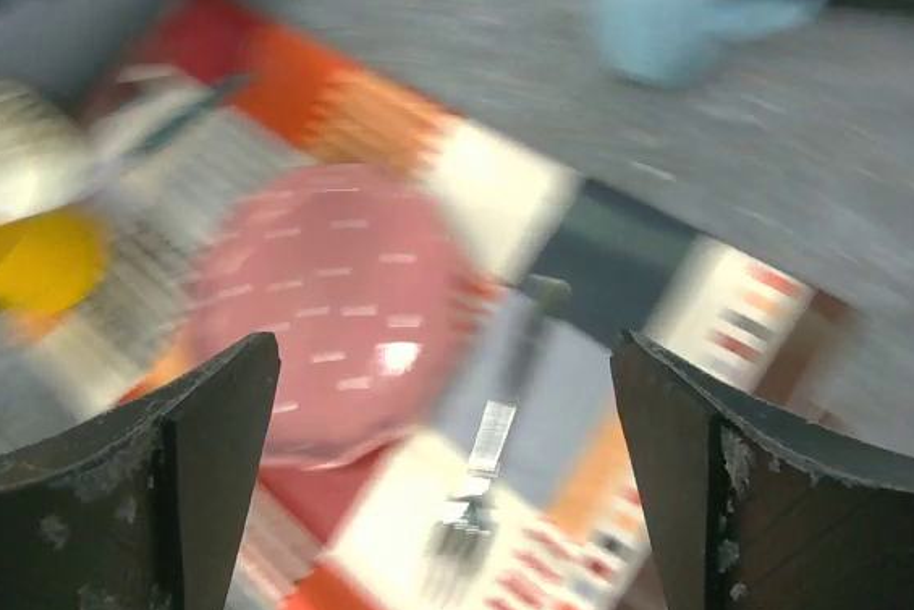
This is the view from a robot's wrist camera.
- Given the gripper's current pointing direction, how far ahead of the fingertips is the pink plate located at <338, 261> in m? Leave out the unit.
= 0.191
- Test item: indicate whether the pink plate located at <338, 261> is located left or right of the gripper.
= left
